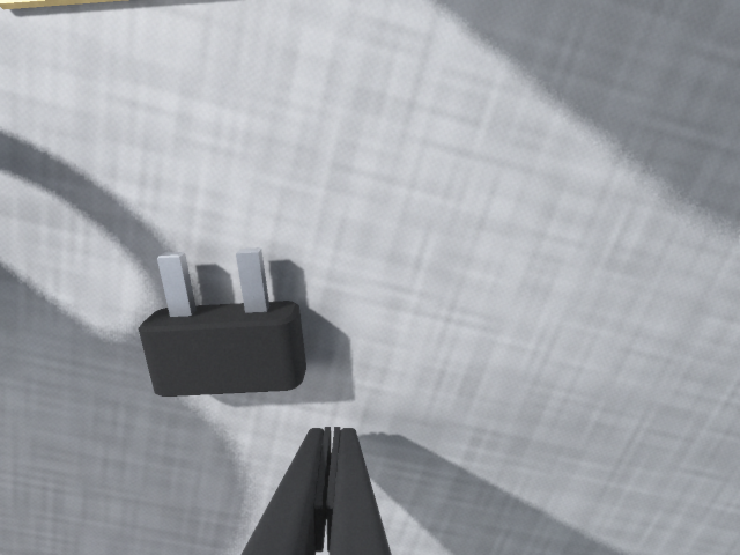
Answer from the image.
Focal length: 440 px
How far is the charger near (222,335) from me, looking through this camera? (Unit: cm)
12.4 cm
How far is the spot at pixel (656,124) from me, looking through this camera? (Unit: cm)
12.1 cm
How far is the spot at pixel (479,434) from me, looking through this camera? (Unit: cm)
15.4 cm
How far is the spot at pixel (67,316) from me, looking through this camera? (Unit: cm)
14.0 cm
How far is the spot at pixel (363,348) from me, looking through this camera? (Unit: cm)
14.3 cm
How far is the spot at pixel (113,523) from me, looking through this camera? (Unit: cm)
16.8 cm
